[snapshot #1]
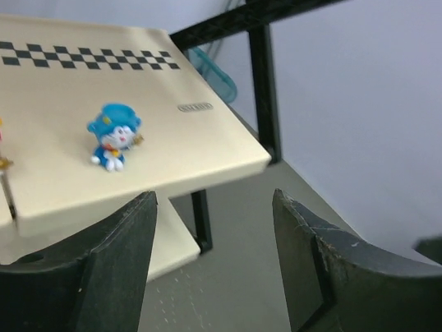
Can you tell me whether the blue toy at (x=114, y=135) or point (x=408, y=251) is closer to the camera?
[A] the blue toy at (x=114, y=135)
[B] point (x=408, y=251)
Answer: [A]
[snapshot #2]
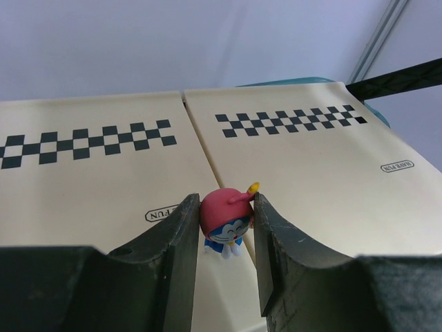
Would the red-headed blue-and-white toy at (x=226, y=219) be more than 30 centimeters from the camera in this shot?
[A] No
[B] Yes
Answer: [A]
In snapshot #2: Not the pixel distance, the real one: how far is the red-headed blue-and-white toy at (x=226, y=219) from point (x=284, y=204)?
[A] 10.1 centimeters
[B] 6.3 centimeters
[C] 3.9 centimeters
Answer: [A]
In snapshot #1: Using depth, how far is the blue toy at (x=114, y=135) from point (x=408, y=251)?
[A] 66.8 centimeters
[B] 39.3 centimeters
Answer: [A]
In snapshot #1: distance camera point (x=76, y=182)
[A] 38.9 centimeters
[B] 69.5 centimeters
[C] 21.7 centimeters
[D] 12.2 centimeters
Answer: [C]
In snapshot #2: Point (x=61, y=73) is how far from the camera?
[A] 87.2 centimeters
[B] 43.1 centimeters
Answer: [B]
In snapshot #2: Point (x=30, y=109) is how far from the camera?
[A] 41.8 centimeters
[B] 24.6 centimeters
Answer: [B]
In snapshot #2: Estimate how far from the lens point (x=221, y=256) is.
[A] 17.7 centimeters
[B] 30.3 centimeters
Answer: [A]
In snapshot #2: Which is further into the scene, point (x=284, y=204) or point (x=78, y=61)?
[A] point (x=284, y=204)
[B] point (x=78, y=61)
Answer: [B]
